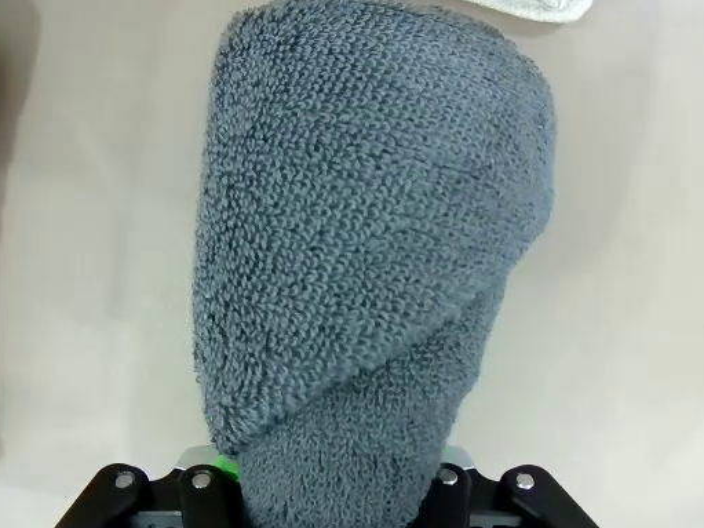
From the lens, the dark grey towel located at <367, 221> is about 8.3 centimetres away.
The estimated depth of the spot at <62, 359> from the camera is 16.8 centimetres.
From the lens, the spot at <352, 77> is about 8.1 centimetres away.
